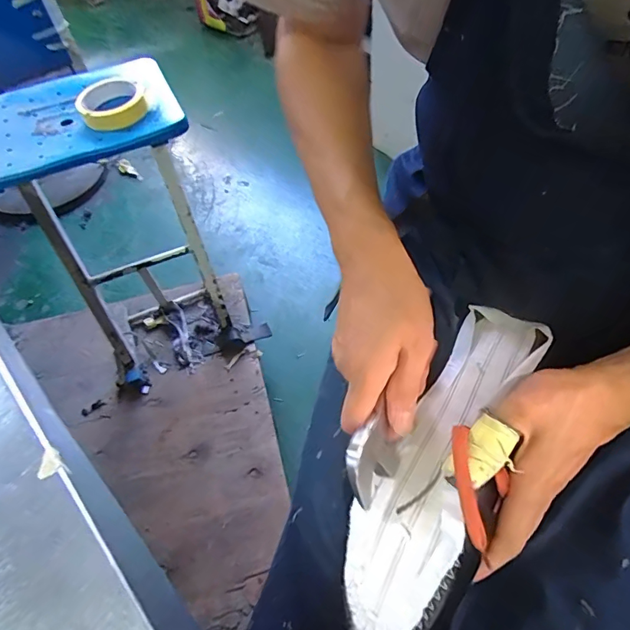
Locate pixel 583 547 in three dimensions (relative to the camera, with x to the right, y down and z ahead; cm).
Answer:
(19.3, 16.7, 31.4)

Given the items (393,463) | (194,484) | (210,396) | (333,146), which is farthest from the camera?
(210,396)

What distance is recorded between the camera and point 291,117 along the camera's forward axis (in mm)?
392

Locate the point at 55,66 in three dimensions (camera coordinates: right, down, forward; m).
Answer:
(-0.995, -0.952, 1.676)

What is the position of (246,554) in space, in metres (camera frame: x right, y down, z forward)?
(-0.116, 0.407, 0.742)

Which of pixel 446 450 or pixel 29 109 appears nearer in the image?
pixel 446 450

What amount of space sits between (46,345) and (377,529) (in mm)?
963

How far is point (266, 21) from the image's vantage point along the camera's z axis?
90.99 inches

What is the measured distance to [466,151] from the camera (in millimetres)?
330

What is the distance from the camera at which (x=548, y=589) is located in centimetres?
31.7

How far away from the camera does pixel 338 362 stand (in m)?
0.342

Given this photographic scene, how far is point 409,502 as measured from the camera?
305mm

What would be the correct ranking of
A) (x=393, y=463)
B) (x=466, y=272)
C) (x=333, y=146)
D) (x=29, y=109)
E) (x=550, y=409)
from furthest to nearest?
(x=29, y=109) → (x=466, y=272) → (x=333, y=146) → (x=393, y=463) → (x=550, y=409)

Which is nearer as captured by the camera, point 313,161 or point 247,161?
point 313,161

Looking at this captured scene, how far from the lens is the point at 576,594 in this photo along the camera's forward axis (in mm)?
307

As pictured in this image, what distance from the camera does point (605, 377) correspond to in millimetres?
299

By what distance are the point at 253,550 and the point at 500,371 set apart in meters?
0.594

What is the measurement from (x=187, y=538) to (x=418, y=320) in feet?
2.132

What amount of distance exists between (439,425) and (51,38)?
2.014 meters

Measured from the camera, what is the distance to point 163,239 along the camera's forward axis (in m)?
1.522

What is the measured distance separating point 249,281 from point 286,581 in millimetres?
968

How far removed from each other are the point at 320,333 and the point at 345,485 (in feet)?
2.438

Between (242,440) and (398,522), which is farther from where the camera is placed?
(242,440)
